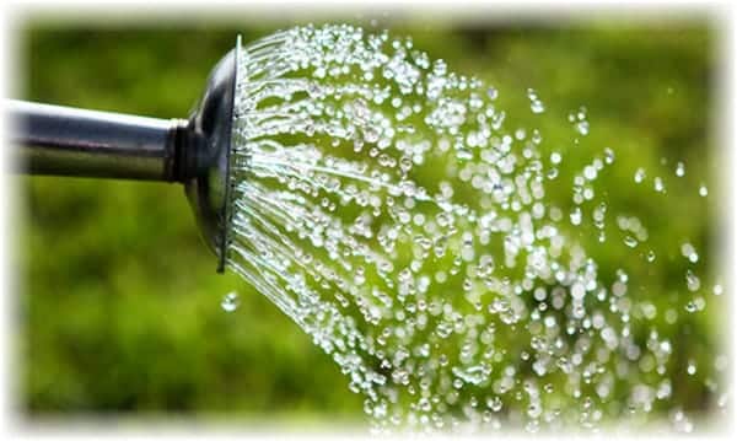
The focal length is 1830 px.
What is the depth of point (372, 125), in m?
0.712
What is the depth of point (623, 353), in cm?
92.7
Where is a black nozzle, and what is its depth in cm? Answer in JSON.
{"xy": [141, 148], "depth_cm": 62.7}
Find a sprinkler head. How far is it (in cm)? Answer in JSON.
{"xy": [211, 155], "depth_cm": 62.4}
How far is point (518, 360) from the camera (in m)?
0.925
